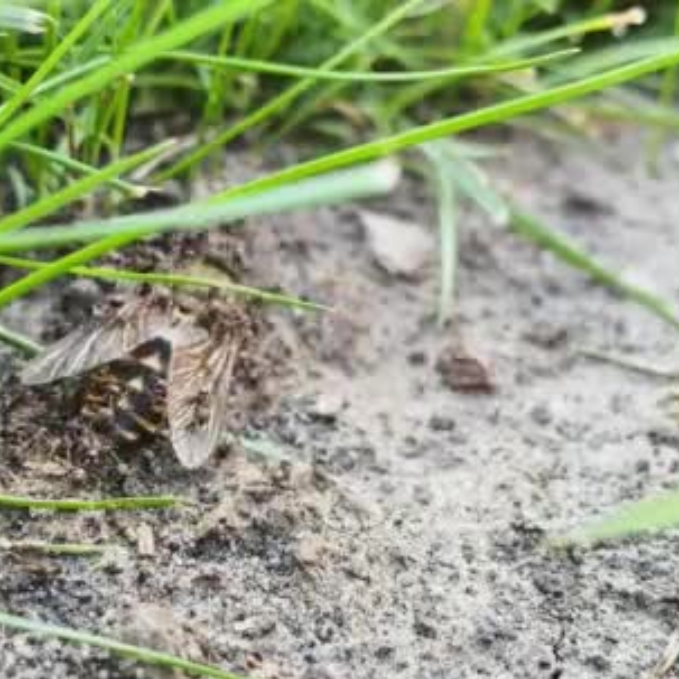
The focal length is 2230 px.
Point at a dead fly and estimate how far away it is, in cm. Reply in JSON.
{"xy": [153, 368], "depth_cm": 13.9}
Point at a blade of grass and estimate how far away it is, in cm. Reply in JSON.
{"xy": [84, 642], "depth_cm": 11.9}
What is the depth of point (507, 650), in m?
0.129
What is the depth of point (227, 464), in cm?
14.0
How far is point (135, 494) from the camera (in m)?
0.136
